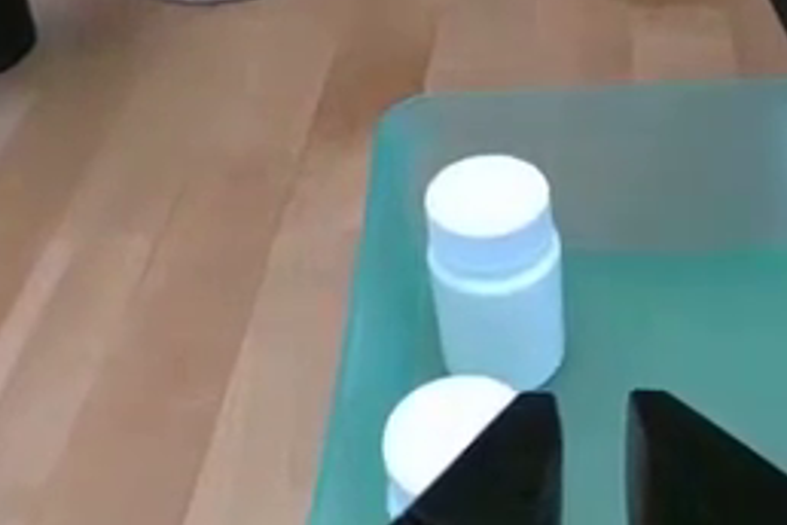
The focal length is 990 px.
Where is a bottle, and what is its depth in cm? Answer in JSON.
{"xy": [486, 196], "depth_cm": 28.7}
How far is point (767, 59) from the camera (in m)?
0.450
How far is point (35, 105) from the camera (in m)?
0.473
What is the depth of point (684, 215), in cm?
35.3
